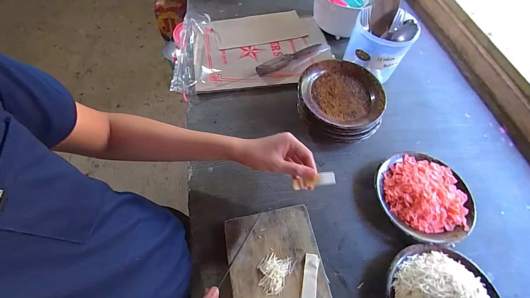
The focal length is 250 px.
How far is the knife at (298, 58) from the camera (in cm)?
67.1
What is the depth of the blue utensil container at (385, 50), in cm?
62.0
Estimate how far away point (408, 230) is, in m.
0.466
